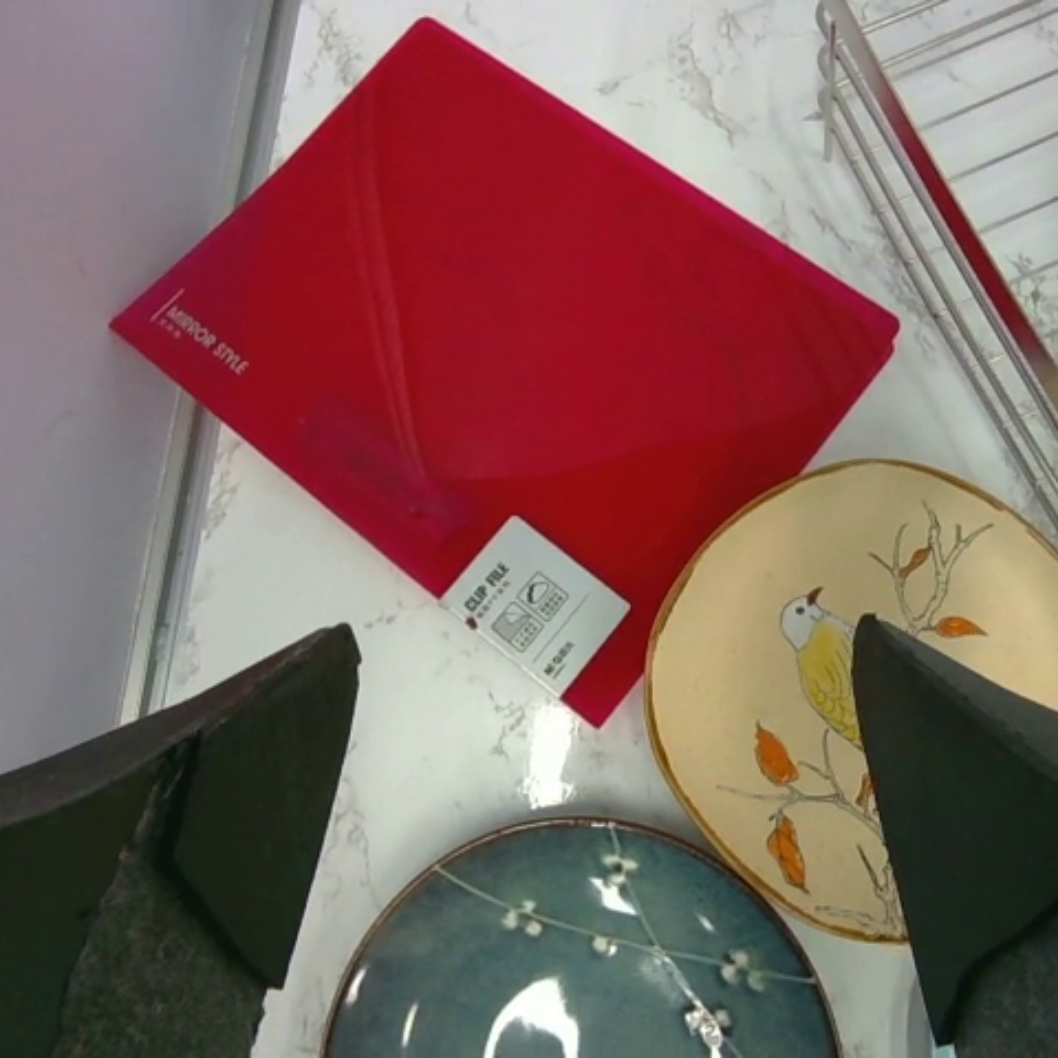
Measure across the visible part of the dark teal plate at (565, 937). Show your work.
Physical span ≈ 17.9 cm
Edges: (364, 938), (794, 938)
Span in pixels = 794 - 364 = 430 px
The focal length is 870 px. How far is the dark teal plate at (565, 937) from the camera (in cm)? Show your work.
Distance = focal length × physical span / span in pixels = 870 × 17.9 / 430 = 36.2 cm
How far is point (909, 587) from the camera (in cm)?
39.1
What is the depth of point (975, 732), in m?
0.098
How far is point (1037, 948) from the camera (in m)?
0.085
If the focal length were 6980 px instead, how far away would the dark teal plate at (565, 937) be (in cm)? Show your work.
Distance = focal length × physical span / span in pixels = 6980 × 17.9 / 430 = 290.6 cm
